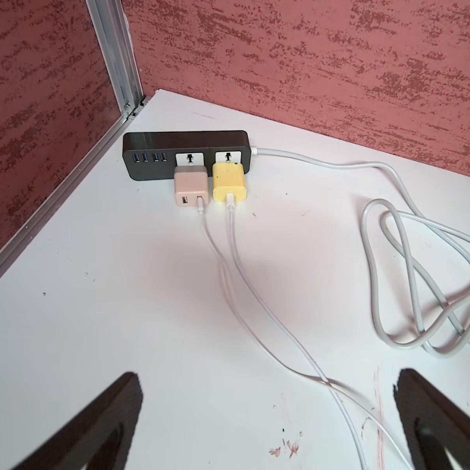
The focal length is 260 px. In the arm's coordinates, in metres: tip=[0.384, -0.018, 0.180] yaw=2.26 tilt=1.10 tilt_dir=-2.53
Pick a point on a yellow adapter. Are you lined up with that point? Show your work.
Yellow adapter: pixel (228, 172)
Spot straight below the gripper: (237, 413)
Gap right in the image: about -0.031 m
Gap up in the image: about 0.251 m
Image right, in the arm's axes = (cos(yaw), sin(yaw)) = (cos(2.26), sin(2.26)) = (-0.636, 0.772)
Image up, in the arm's axes = (-sin(yaw), cos(yaw)) = (-0.772, -0.636)
Move = gap right * image right + gap up * image up = -0.031 * (-0.636, 0.772) + 0.251 * (-0.772, -0.636) = (-0.174, -0.184) m
Target = tip + move = (0.384, -0.018) + (-0.174, -0.184) = (0.210, -0.202) m
Distance to move = sqrt((-0.174)^2 + (-0.184)^2) = 0.253 m
Lined up (within 0.02 m)? 0.253 >= 0.02, so no
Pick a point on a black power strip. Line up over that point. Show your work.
Black power strip: pixel (155, 152)
Spot straight below the gripper: (237, 413)
Gap right in the image: about -0.121 m
Gap up in the image: about 0.251 m
Image right, in the arm's axes = (cos(yaw), sin(yaw)) = (cos(2.26), sin(2.26)) = (-0.636, 0.772)
Image up, in the arm's axes = (-sin(yaw), cos(yaw)) = (-0.772, -0.636)
Move = gap right * image right + gap up * image up = -0.121 * (-0.636, 0.772) + 0.251 * (-0.772, -0.636) = (-0.117, -0.253) m
Target = tip + move = (0.384, -0.018) + (-0.117, -0.253) = (0.267, -0.271) m
Distance to move = sqrt((-0.117)^2 + (-0.253)^2) = 0.279 m
Lined up before the move (within 0.02 m)? 0.279 >= 0.02, so no
